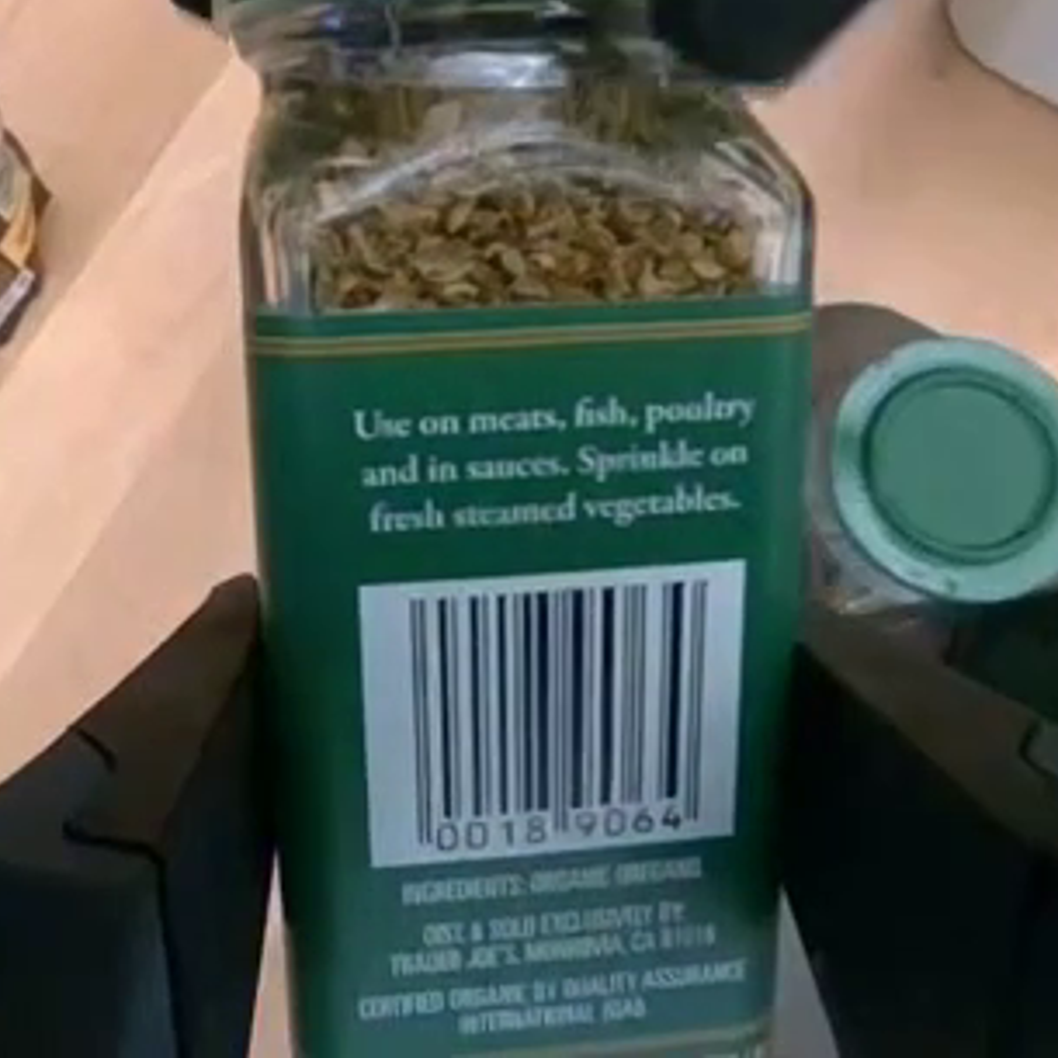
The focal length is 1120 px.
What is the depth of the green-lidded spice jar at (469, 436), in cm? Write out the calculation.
Actual span: about 4.1 cm
Edge pixels: (256, 450), (806, 414)
Span in pixels = sqrt((806 - 256)^2 + (450 - 414)^2) = 551 px
Depth = focal length * actual span / span in pixels = 1120 * 4.1 / 551 = 8.3 cm
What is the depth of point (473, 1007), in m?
0.09
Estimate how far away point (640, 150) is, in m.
0.08
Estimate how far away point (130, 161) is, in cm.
31.9
